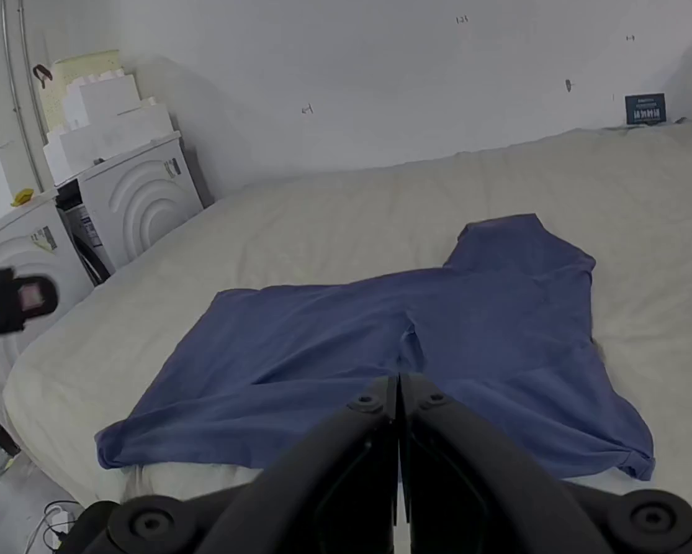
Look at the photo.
In camera coordinates, the point at (579,276) has a depth of 405 mm.
The direct distance between the point at (668,65) and the point at (246,389) works out to 1560 mm.
From the viewpoint of this photo, the point at (569,224) is 526 mm away.
The point at (246,389) is at a depth of 433 mm.
The camera depth at the point at (321,369) is 435 mm.
The point at (200,118) lies at roughly 1441 mm from the camera.
